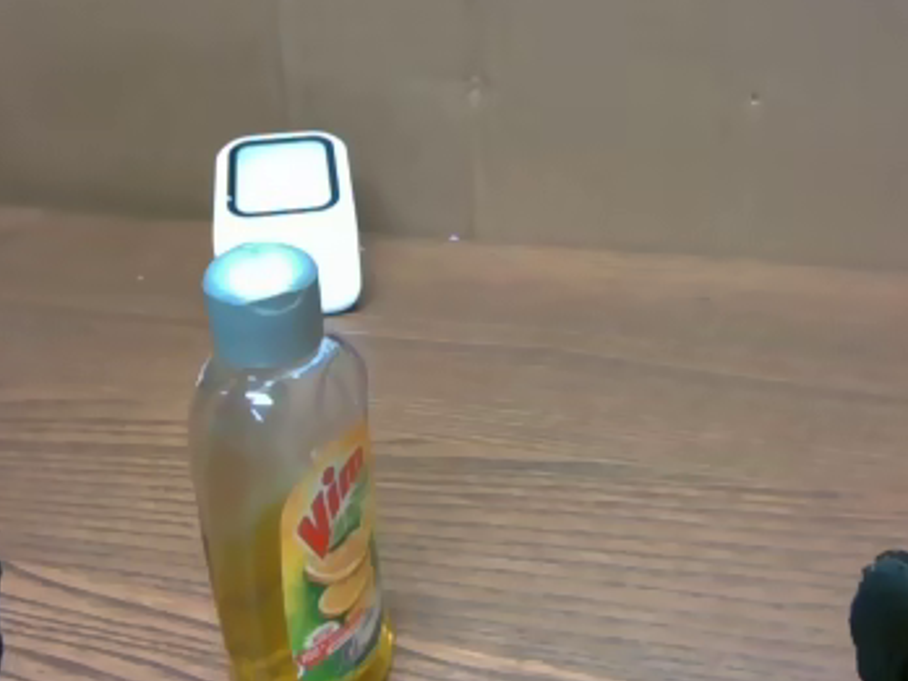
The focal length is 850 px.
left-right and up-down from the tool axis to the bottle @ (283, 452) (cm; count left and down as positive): 4.7, 6.9
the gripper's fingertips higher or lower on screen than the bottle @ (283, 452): lower
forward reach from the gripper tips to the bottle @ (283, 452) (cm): 12.1
